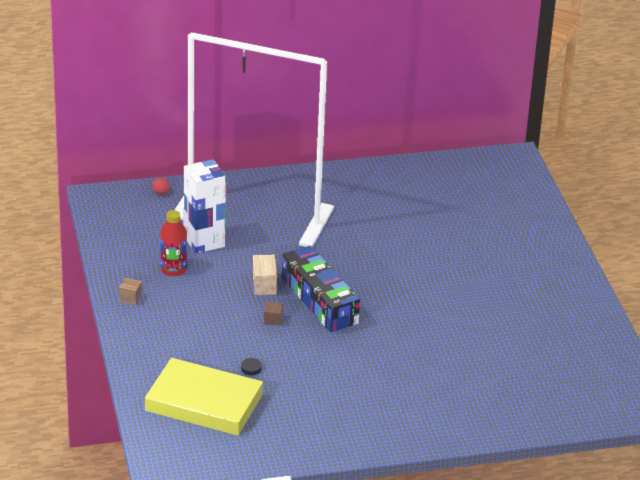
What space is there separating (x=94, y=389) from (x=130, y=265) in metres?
0.802

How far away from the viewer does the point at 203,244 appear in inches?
185.38

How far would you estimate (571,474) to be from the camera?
215.57 inches

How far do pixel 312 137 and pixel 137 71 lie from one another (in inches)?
18.54

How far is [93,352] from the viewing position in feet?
17.453

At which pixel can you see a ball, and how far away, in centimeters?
(161, 186), 486.3 centimeters

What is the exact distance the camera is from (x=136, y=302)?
456.0 cm

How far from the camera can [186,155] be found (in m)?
5.033

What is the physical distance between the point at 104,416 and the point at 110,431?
55mm

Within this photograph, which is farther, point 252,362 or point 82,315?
point 82,315

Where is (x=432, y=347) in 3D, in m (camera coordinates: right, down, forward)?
(0.235, 0.224, 4.482)

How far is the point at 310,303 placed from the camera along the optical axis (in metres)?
4.557

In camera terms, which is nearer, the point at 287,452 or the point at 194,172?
the point at 287,452

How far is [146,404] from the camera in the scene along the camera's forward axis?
4.275m

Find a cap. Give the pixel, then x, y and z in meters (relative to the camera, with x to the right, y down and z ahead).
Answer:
[251, 366], at (-0.140, 0.258, 4.392)

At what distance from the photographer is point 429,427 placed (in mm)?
4278

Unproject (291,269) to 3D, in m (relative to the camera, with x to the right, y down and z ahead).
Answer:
(-0.061, 0.063, 4.596)

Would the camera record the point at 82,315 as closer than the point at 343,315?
No

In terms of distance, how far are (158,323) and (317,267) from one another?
0.360 m
